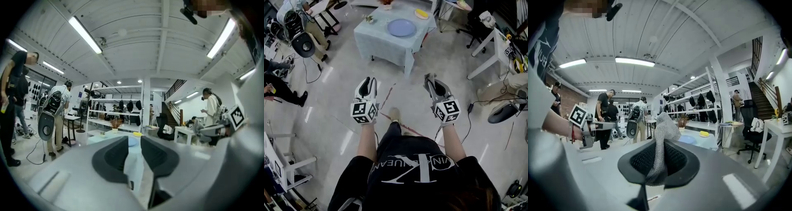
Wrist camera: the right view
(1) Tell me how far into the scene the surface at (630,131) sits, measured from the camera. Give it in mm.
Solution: 1616 mm
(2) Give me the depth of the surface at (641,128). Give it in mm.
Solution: 1800 mm
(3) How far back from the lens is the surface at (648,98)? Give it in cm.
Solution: 573.9 cm
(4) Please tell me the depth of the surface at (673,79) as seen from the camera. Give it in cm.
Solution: 333.7 cm
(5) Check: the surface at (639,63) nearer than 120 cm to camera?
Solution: nope
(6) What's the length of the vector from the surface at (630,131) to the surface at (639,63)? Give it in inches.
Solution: 81.4 in
